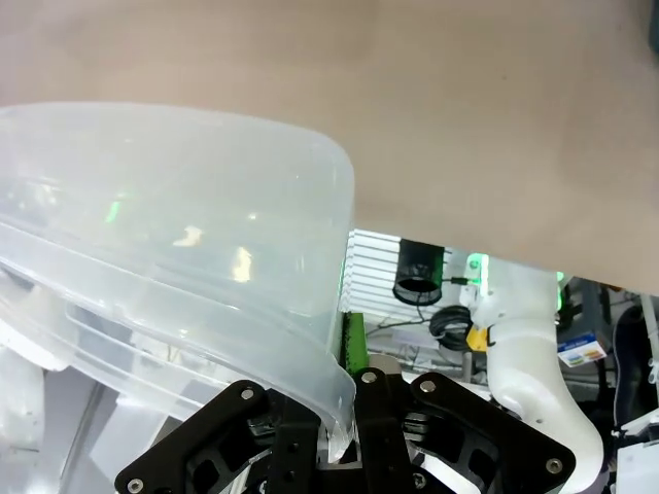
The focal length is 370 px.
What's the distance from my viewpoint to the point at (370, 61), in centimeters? about 26 centimeters
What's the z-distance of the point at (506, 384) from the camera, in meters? about 0.45 meters
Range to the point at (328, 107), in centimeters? about 31 centimeters
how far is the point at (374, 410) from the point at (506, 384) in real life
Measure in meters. about 0.45 meters
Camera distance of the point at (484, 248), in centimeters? about 40 centimeters
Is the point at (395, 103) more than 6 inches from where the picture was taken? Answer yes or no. yes
